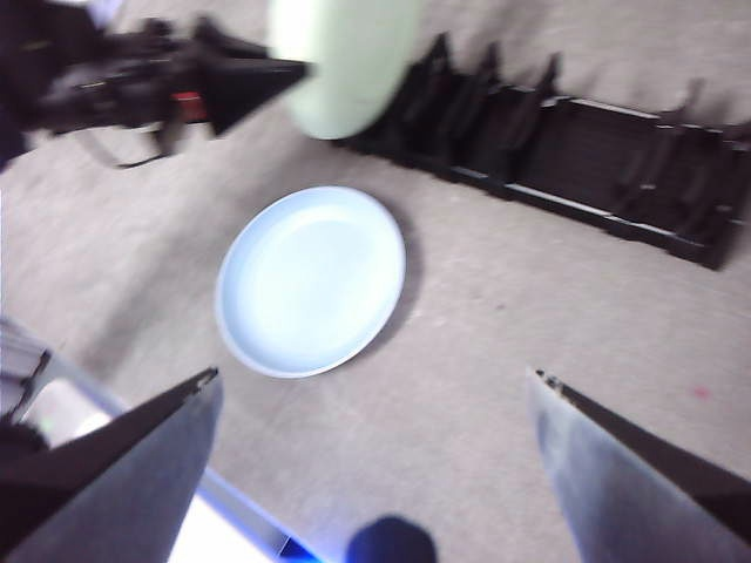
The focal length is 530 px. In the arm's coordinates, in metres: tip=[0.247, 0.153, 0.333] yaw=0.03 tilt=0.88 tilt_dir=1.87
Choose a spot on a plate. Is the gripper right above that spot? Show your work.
Plate: at (311, 280)
Where the gripper would land: (509, 493)
Gap right in the image ≈ -0.175 m
Gap up in the image ≈ 0.200 m
Image right, in the arm's axes = (cos(yaw), sin(yaw)) = (cos(0.03), sin(0.03)) = (1.000, 0.030)
Image up, in the arm's axes = (-sin(yaw), cos(yaw)) = (-0.030, 1.000)
Move = gap right · image right + gap up · image up = -0.175 · (1.000, 0.030) + 0.200 · (-0.030, 1.000) = (-0.181, 0.195) m
Target = tip + move = (0.247, 0.153) + (-0.181, 0.195) = (0.066, 0.348) m
Length of the move = √((-0.181)² + 0.195²) = 0.266 m
Lined up (within 0.02 m)? 0.266 ≥ 0.02, so no
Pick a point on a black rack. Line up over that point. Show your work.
Black rack: at (653, 178)
Where the gripper would land: (509, 493)
Gap right in the image ≈ 0.145 m
Gap up in the image ≈ 0.243 m
Image right, in the arm's axes = (cos(yaw), sin(yaw)) = (cos(0.03), sin(0.03)) = (1.000, 0.030)
Image up, in the arm's axes = (-sin(yaw), cos(yaw)) = (-0.030, 1.000)
Move = gap right · image right + gap up · image up = 0.145 · (1.000, 0.030) + 0.243 · (-0.030, 1.000) = (0.138, 0.247) m
Target = tip + move = (0.247, 0.153) + (0.138, 0.247) = (0.385, 0.400) m
Length of the move = √(0.138² + 0.247²) = 0.283 m
Already lined up (within 0.02 m)? 0.283 ≥ 0.02, so no
